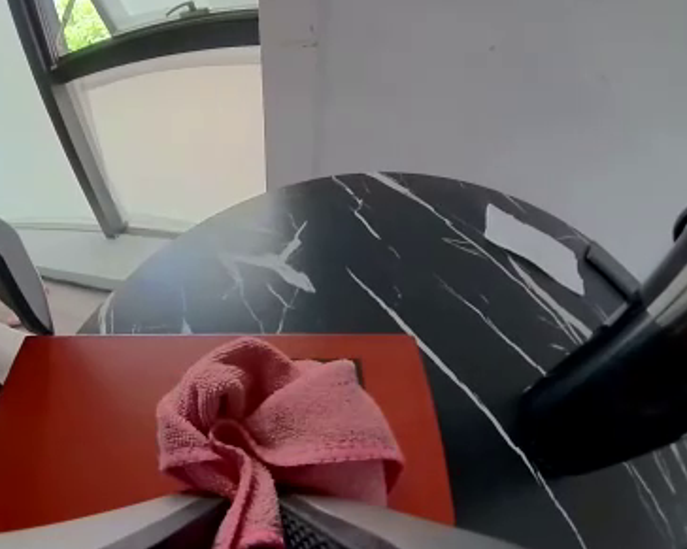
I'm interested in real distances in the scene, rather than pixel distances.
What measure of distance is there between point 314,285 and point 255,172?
3.000 feet

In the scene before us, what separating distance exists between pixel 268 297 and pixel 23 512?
0.21 m

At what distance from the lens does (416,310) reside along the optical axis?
232 mm

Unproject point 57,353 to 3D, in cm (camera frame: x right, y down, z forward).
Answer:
(-16.6, 3.9, 11.0)

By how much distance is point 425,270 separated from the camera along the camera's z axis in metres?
0.27

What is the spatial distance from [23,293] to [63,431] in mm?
99

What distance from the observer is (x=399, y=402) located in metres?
0.14

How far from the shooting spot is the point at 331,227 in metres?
0.29

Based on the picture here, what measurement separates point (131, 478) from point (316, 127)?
2.107 ft

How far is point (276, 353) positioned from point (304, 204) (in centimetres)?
23.0

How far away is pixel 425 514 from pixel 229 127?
1.08 metres

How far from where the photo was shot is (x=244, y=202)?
12.03 inches

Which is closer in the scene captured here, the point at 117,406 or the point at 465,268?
the point at 117,406

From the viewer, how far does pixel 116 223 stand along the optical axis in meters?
1.15

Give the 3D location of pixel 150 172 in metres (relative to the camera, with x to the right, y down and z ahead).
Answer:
(-0.758, -0.469, 1.020)

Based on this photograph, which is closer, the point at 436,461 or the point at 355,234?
the point at 436,461

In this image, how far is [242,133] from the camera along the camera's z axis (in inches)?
35.87

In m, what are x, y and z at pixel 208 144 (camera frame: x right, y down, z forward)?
(-0.445, -0.487, 0.942)

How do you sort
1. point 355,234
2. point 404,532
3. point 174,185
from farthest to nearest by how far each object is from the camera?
point 174,185
point 355,234
point 404,532

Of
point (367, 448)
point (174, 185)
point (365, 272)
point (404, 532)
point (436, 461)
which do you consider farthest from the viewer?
point (174, 185)

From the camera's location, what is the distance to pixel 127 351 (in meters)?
0.12

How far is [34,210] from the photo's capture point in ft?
3.63

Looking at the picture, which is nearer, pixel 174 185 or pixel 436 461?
pixel 436 461
